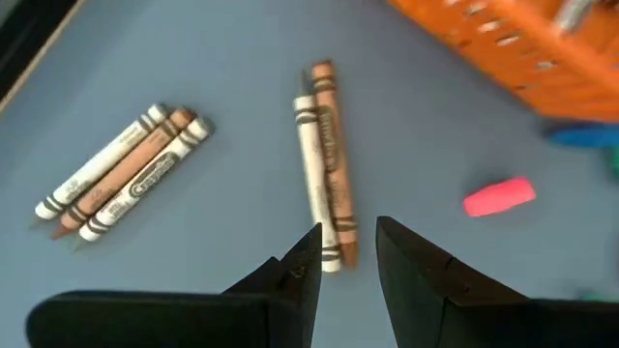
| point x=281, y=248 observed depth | 14.5cm |
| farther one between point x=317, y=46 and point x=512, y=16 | Point x=317, y=46 |
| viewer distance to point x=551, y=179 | 13.5cm |
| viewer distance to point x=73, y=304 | 3.6cm |
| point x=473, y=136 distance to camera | 13.6cm |
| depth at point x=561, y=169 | 13.4cm |
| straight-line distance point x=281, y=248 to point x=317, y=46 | 9.3cm |
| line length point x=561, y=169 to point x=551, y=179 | 0.6cm |
